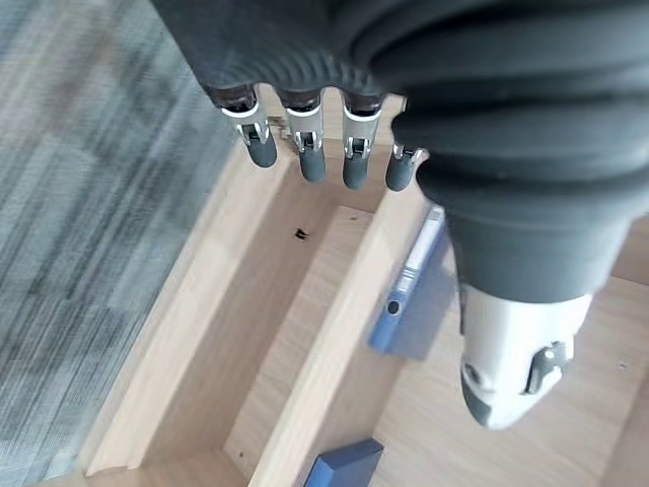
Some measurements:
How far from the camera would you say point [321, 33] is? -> 2.7in
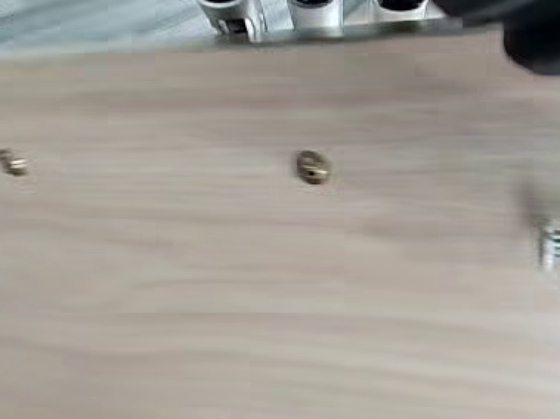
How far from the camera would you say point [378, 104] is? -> 4.6in
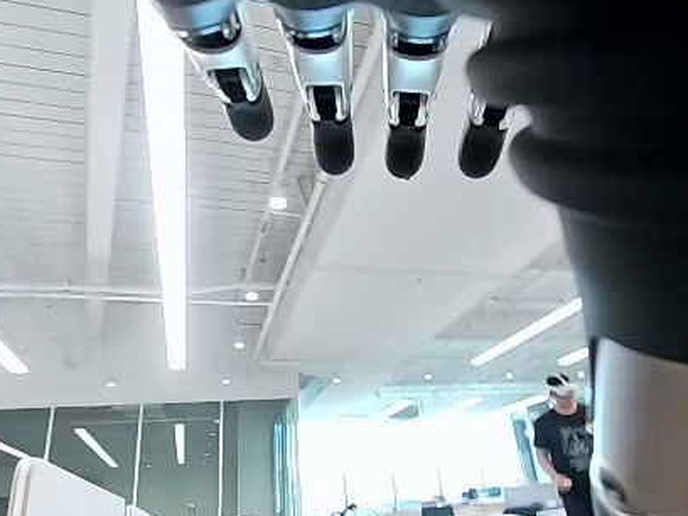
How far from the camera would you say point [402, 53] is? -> 5.9in
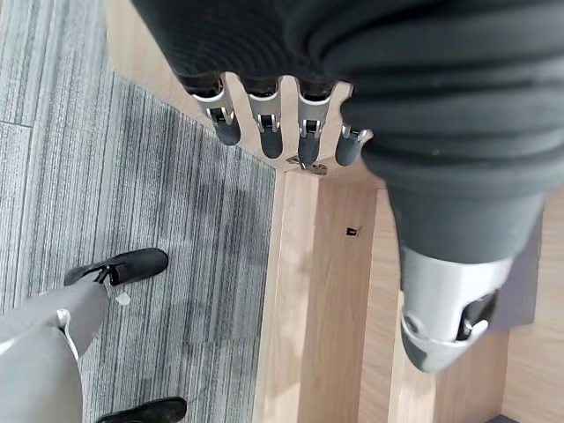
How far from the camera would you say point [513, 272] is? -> 19.5in
